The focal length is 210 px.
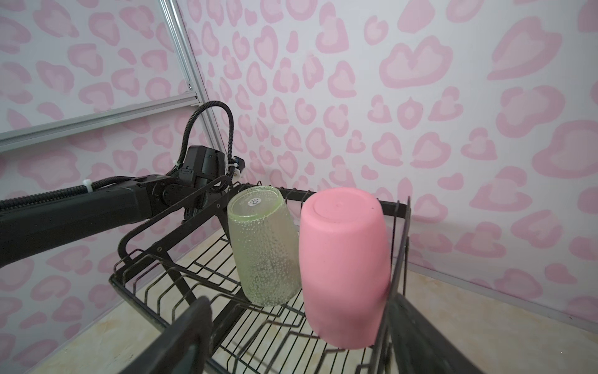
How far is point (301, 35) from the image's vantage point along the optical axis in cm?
41.8

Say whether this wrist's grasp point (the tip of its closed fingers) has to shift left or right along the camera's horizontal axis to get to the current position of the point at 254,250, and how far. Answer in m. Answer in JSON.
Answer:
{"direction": "left", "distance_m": 0.039}

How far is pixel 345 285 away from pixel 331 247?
2.7cm

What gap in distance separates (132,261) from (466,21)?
502 millimetres

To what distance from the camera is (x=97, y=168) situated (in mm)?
518

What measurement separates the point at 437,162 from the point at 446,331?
0.858 feet

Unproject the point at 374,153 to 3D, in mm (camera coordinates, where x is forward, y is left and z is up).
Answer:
(429, -158, 66)

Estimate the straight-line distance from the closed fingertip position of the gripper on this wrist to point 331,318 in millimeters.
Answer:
80

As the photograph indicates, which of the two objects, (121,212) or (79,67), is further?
(79,67)

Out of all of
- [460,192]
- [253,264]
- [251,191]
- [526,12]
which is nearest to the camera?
[253,264]

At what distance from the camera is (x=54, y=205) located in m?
0.253

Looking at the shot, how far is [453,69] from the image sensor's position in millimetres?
306

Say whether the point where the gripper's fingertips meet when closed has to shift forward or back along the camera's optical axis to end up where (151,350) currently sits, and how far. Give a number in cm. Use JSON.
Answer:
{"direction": "back", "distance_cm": 2.9}

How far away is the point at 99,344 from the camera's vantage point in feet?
1.441

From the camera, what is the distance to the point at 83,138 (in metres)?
0.491

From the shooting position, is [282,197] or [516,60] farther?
[516,60]

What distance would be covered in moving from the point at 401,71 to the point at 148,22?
64.7 centimetres

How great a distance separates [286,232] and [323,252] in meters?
0.061

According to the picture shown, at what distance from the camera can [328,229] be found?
13.7cm

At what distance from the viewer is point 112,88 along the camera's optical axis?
518mm

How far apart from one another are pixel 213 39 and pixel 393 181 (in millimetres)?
567

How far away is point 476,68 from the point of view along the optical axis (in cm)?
29.1

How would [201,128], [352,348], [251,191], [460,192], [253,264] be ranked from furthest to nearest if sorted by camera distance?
[201,128] > [460,192] > [251,191] > [253,264] > [352,348]

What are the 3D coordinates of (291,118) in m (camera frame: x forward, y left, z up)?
(0.518, 0.016, 0.163)

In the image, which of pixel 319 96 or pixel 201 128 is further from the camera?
pixel 201 128

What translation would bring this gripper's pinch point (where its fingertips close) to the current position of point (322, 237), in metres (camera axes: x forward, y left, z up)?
(0.045, -0.018, 0.020)

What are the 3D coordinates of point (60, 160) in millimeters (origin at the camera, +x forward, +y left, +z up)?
(469, 533, 60)
